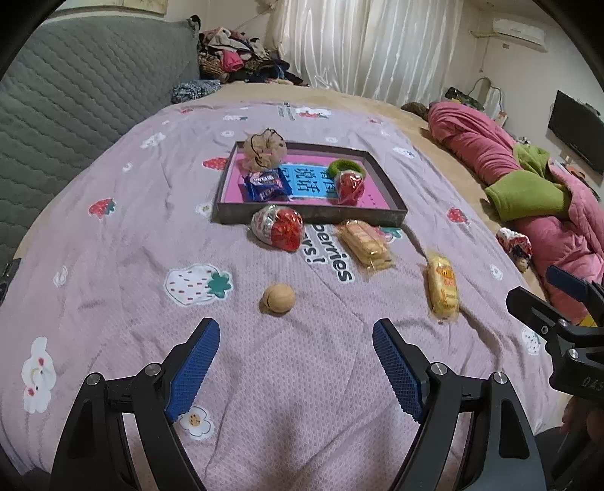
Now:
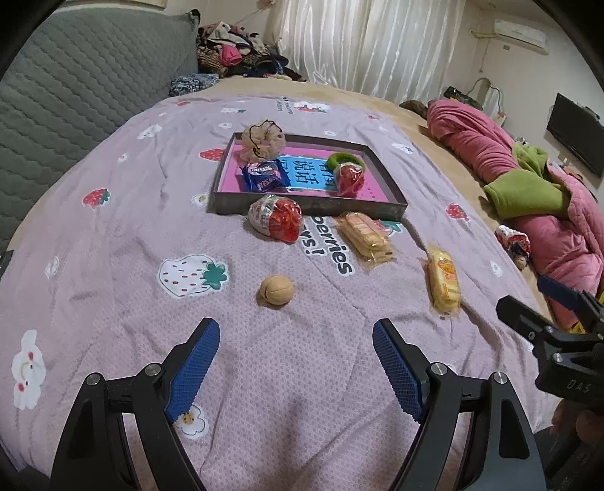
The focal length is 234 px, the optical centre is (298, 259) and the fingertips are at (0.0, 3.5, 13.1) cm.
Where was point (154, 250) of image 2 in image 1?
[160, 259]
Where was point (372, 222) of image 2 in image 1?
[371, 229]
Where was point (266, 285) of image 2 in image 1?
[268, 294]
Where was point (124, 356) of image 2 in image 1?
[132, 362]
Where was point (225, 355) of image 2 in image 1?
[230, 361]
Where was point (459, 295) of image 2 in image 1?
[458, 300]
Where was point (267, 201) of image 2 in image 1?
[269, 211]
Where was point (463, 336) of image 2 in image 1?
[461, 341]
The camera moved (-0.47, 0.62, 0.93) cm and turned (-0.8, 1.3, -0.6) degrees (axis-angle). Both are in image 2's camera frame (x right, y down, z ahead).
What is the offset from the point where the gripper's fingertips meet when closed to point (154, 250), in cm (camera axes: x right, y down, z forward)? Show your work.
Same point in image 1: (160, 259)
Lens distortion: too large to triangulate
Depth by eye ≈ 24.4 cm
Right of the camera ≈ -17.4 cm
Down from the camera ≈ -1.1 cm
From the fingertips = (right, down, depth) - fingertips = (-17.4, -1.1, 24.4) - (0.0, 3.5, 13.1) = (-17.4, -4.6, 11.3) cm
Between the fingers? no
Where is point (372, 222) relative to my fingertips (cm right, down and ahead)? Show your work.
Same point in image 1: (371, 229)
Lens distortion: small
With the camera's turn undone = (371, 229) rotated by (0.8, -1.3, 0.6) degrees = (366, 227)
Shift in x = 366 - 372 = -6 px, too small to triangulate
Depth by eye ≈ 30.8 cm
Right of the camera ≈ 10.1 cm
Down from the camera ≈ -5.1 cm
From the fingertips = (right, down, depth) - fingertips = (10.1, -5.1, 30.8) - (0.0, 3.5, 13.1) = (10.1, -8.6, 17.7) cm
Between the fingers? no
